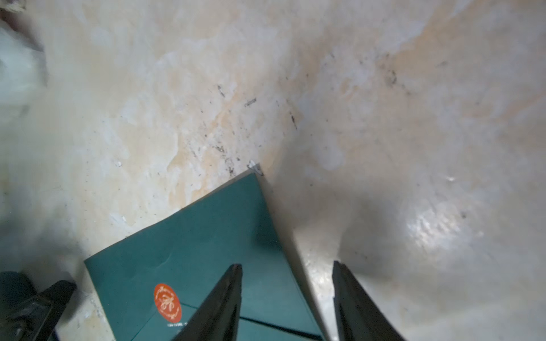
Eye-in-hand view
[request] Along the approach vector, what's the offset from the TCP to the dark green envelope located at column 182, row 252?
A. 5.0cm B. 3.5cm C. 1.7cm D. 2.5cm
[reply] B
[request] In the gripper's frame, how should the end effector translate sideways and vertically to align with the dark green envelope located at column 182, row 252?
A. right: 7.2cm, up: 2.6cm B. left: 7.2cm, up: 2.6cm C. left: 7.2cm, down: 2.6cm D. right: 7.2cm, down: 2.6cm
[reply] C
